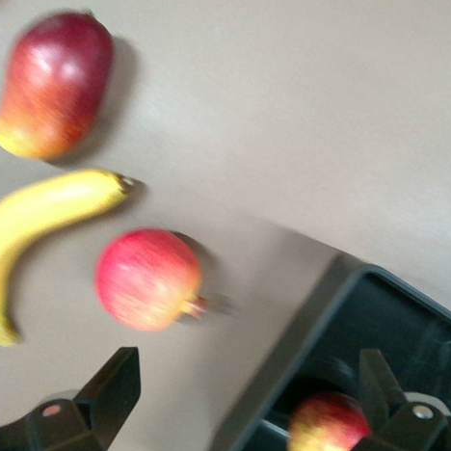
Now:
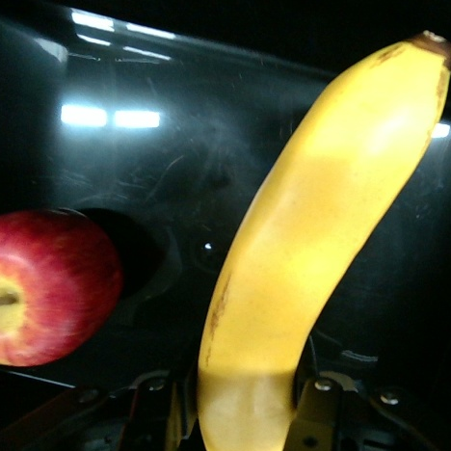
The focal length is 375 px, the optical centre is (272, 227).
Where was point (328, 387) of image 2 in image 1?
on the gripper
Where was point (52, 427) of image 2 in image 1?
on the gripper
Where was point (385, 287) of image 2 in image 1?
out of view
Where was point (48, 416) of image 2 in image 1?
on the gripper
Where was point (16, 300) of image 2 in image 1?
out of view
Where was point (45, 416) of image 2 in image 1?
on the gripper
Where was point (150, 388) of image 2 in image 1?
on the gripper
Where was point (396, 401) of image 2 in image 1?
on the gripper
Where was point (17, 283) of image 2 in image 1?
out of view
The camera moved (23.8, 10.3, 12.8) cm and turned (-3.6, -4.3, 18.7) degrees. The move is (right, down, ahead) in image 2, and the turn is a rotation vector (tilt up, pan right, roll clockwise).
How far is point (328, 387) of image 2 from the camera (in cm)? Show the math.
In image 1: it moves with the camera, so can't triangulate
Estimated depth ≈ 11.6 cm
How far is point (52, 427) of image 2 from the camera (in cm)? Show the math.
In image 1: it moves with the camera, so can't triangulate
Estimated depth ≈ 9.6 cm
